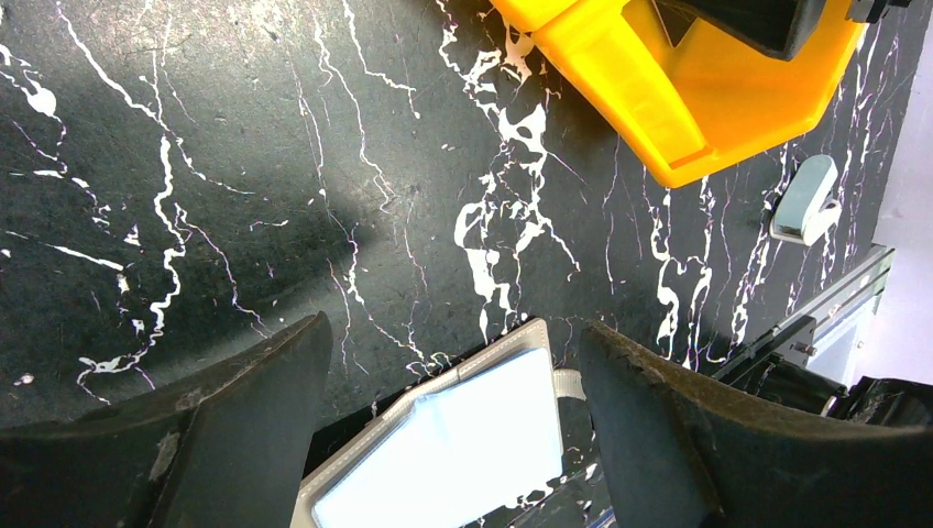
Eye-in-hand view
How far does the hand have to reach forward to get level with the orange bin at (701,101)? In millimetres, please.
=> 134 millimeters.
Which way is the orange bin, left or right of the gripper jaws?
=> Right.
